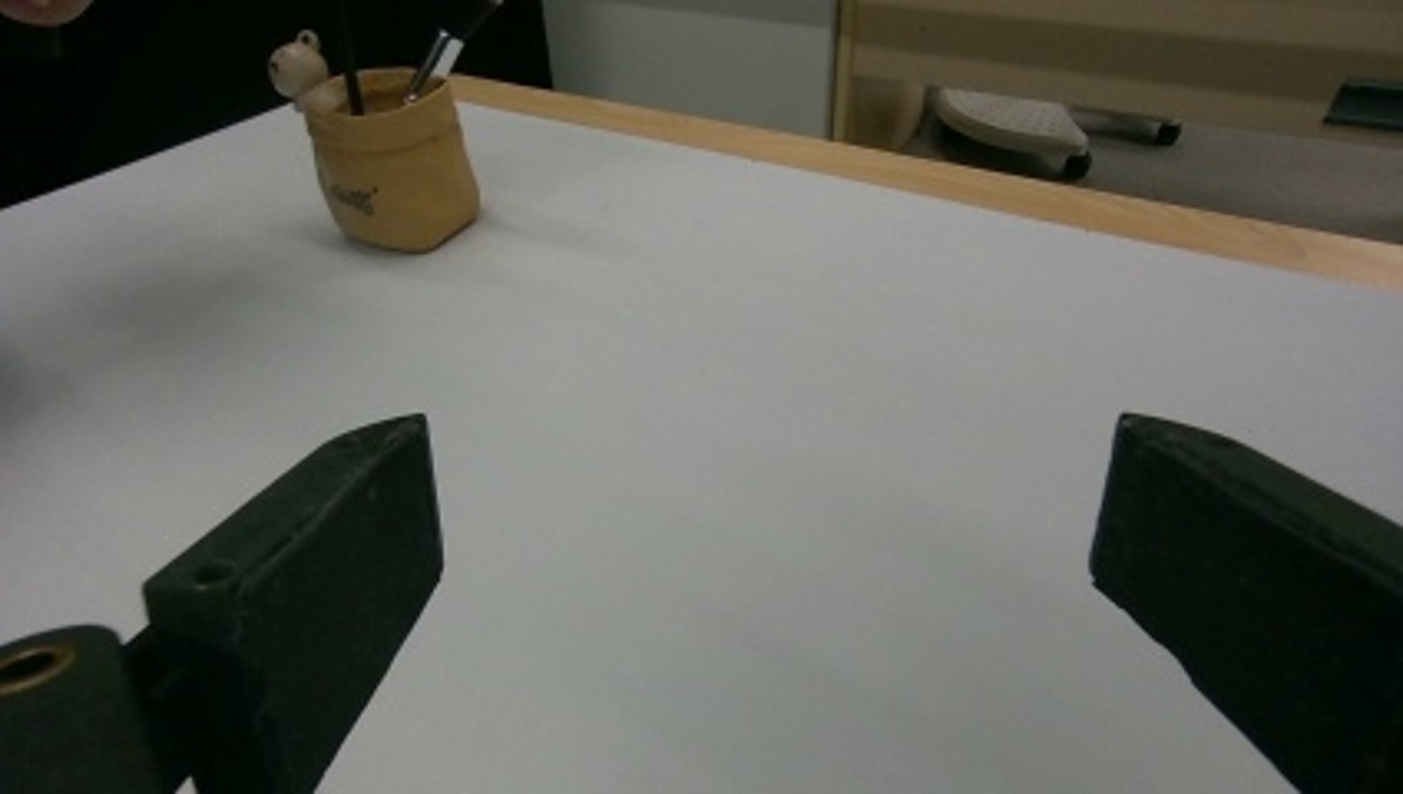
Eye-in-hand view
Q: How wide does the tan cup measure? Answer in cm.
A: Around 7.8 centimeters across.
